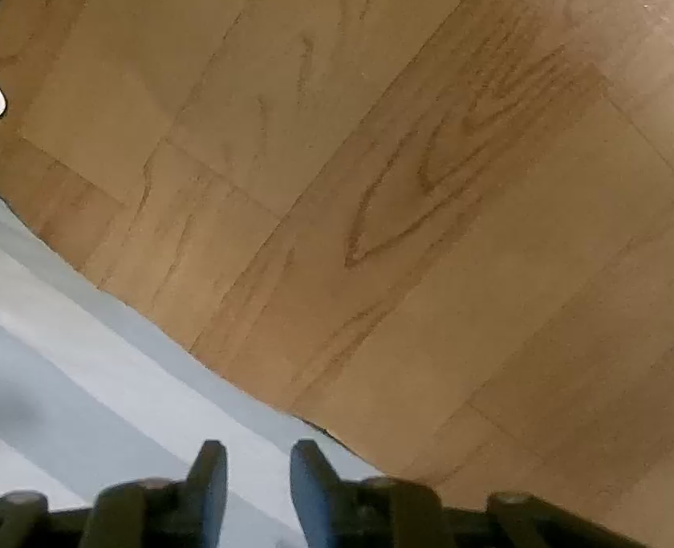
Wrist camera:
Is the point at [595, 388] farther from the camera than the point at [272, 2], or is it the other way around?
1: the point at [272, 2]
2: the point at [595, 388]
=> 2
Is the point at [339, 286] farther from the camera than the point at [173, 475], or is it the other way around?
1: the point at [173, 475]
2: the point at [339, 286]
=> 2
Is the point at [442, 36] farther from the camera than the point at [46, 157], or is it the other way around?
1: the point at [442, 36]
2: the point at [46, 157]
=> 2
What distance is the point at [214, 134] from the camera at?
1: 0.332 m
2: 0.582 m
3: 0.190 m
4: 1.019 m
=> 1
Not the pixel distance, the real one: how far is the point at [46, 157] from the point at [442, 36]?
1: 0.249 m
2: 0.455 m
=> 1
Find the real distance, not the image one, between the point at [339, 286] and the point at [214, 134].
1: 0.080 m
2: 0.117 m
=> 2
